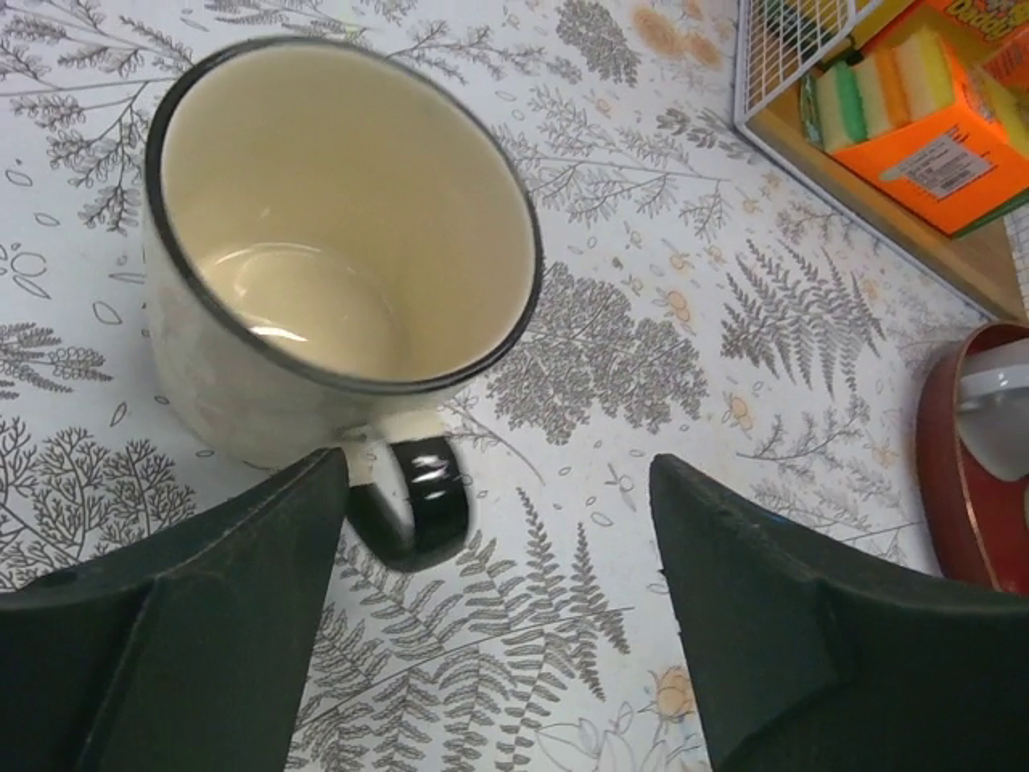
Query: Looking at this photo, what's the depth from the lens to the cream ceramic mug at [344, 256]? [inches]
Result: I'd estimate 8.1 inches.
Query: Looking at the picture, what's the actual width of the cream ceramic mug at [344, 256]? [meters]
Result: About 0.075 meters.
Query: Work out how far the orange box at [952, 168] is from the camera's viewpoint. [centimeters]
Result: Its depth is about 40.6 centimeters.
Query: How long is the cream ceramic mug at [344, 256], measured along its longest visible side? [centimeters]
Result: I'd guess 11.3 centimeters.
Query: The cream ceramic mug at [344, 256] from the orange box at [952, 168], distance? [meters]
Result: About 0.411 meters, straight-line.
